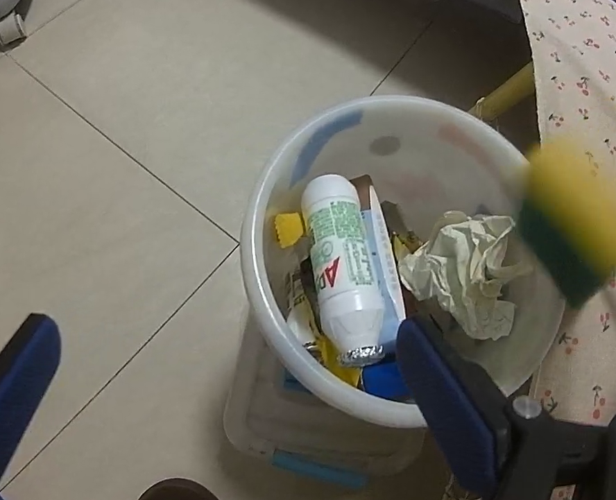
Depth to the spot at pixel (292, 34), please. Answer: From the viewpoint of this photo, the spot at pixel (292, 34) is 67.0cm away.
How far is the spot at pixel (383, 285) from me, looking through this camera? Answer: Seen from the camera, the spot at pixel (383, 285) lies at a depth of 25.6cm.
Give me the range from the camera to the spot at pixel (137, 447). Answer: The spot at pixel (137, 447) is at a depth of 41.9cm.
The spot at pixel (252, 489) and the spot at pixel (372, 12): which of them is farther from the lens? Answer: Of the spot at pixel (252, 489) and the spot at pixel (372, 12), the one farther from the camera is the spot at pixel (372, 12).
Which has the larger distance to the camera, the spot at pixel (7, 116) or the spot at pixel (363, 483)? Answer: As for the spot at pixel (7, 116) and the spot at pixel (363, 483), the farther away is the spot at pixel (7, 116).
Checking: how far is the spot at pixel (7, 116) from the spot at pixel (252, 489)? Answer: Going straight from the spot at pixel (7, 116) to the spot at pixel (252, 489) covers 65.5cm.
